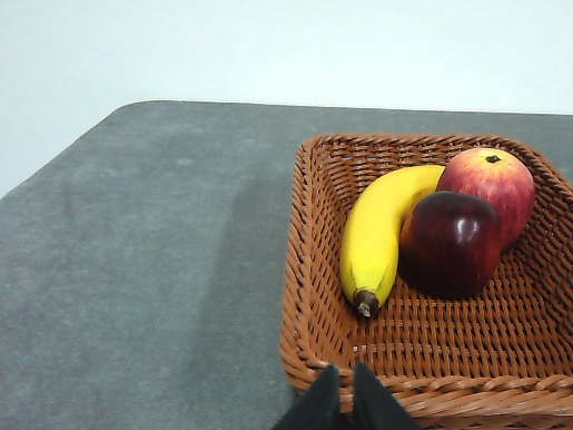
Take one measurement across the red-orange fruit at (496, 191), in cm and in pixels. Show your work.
Physical span ≈ 6.7 cm
Edge pixels: (458, 155), (527, 220)
Apparent span = √((527 − 458)² + (220 − 155)²) = 95 px
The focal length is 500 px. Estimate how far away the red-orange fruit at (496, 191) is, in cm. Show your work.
Depth = focal length × physical span ÷ apparent span = 500 × 6.7 ÷ 95 = 35.3 cm
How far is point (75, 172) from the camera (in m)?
0.509
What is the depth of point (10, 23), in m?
0.640
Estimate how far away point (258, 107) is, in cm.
71.4
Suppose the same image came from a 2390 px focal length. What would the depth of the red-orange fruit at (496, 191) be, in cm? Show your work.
Depth = focal length × physical span ÷ apparent span = 2390 × 6.7 ÷ 95 = 168.6 cm
